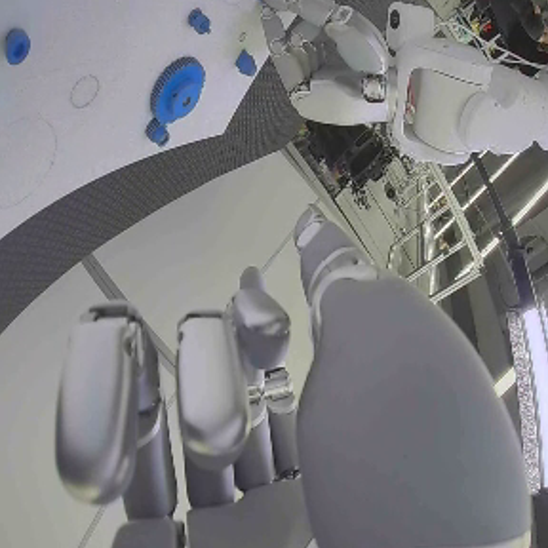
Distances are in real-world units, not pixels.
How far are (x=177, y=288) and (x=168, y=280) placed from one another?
0.05 metres

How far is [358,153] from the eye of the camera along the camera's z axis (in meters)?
1.96

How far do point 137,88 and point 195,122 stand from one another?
13.4 cm

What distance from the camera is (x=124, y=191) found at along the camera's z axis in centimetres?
31.7

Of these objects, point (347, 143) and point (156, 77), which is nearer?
point (156, 77)

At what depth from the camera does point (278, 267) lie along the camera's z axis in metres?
1.50

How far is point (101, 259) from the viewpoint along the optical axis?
0.94m

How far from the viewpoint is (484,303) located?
2.24 metres

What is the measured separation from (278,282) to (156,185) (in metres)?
1.14

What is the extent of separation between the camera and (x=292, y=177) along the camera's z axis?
5.131 feet

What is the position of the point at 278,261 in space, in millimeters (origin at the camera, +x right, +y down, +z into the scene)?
(27, -57, 1495)

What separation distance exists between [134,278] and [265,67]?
921 mm

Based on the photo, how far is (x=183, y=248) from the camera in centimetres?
118.6

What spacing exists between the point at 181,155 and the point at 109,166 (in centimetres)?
14.1

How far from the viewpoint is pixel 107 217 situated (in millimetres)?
323

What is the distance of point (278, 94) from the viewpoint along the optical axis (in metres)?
0.47

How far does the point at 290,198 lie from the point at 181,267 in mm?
723

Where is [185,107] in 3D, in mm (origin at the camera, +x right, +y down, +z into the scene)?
(-99, -146, 260)

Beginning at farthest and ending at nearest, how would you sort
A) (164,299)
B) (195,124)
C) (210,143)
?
(164,299)
(210,143)
(195,124)

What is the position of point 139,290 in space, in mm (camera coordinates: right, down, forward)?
(-577, 39, 1043)

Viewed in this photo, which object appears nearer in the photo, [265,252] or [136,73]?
[136,73]

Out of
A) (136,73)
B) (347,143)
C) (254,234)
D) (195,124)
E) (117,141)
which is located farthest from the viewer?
(347,143)

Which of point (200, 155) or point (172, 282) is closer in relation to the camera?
point (200, 155)
